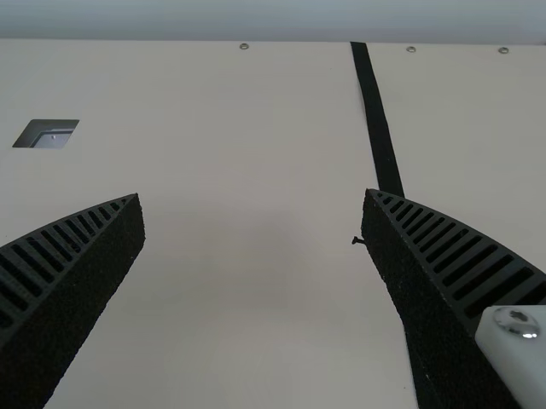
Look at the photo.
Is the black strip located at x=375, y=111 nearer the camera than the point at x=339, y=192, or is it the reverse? The point at x=339, y=192 is in front.
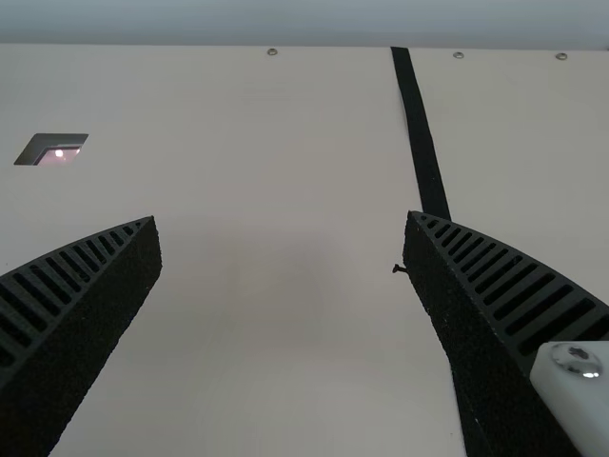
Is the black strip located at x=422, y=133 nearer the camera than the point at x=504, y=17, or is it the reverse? The black strip located at x=422, y=133 is in front.
